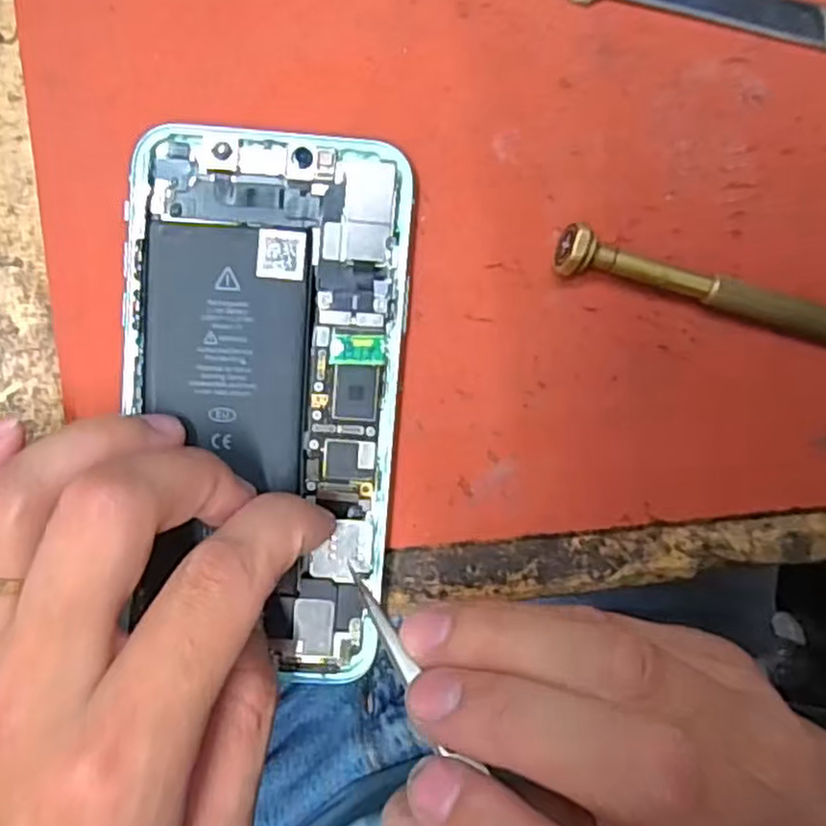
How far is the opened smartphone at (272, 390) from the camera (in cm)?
20.4
